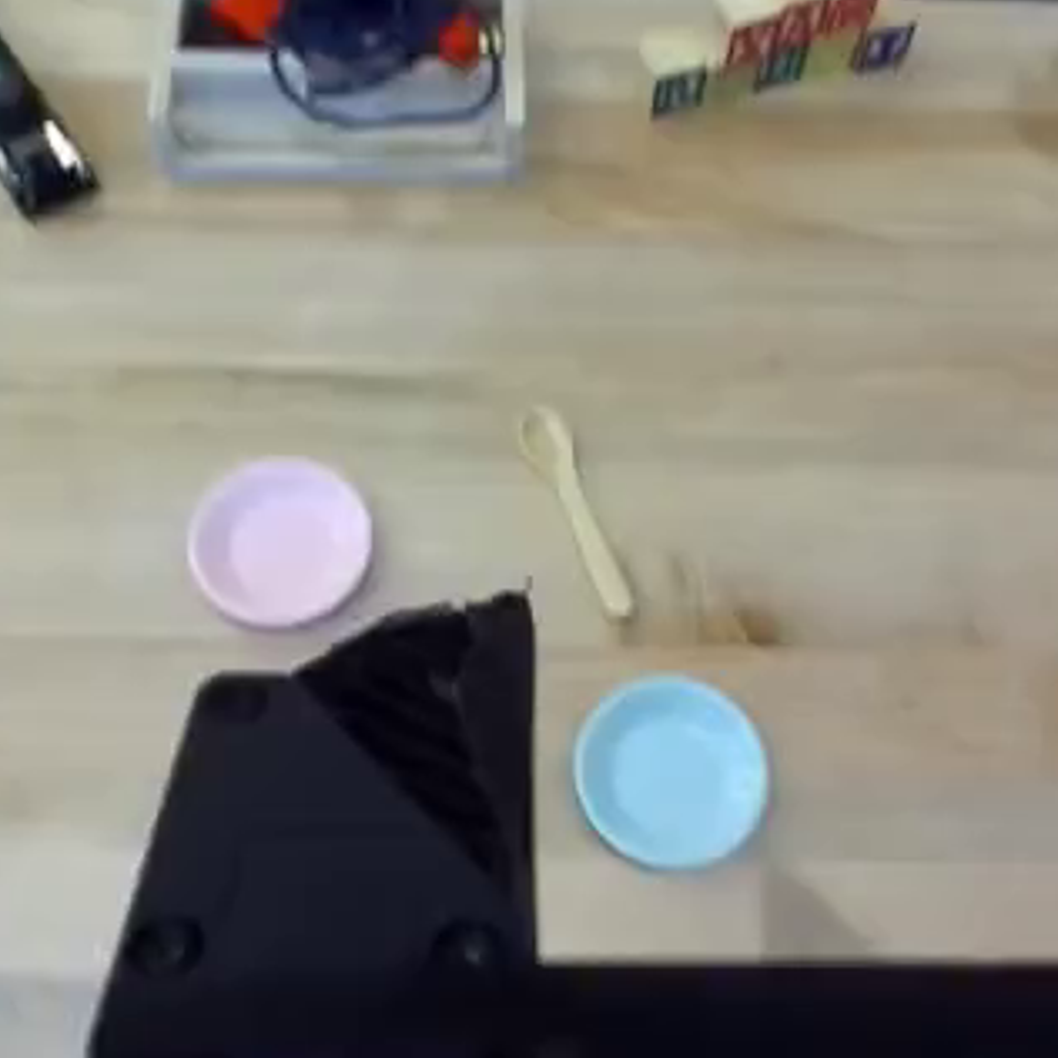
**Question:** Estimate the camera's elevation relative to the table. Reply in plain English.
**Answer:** The lens's height over the table is 50.0 centimetres.

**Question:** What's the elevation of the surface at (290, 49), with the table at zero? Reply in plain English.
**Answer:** The surface at (290, 49) is 4.5 centimetres above the table.

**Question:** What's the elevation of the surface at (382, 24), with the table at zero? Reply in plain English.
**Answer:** Measured up from the table, the surface at (382, 24) is at 4.9 centimetres.

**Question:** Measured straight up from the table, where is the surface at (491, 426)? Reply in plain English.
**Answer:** The surface at (491, 426) is 0.0 centimetres above the table.

